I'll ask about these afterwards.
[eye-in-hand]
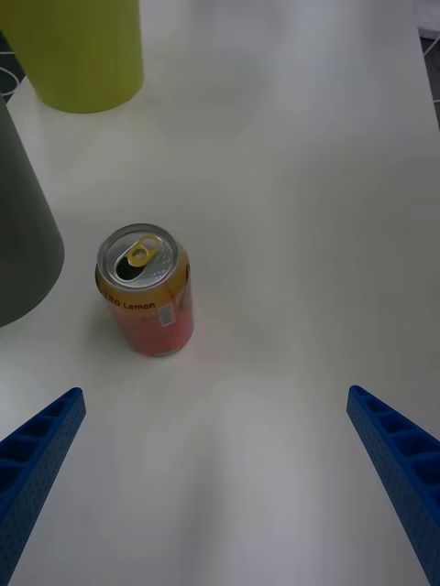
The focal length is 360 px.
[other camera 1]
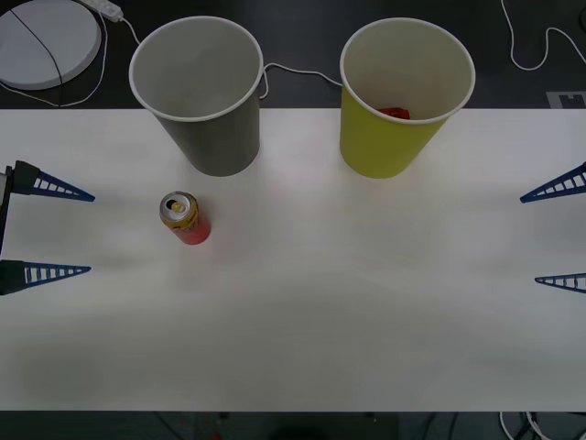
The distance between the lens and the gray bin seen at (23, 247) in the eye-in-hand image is 304 mm.
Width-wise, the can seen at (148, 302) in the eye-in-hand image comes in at 62 mm.
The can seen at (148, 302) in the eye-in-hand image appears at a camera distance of 238 mm.
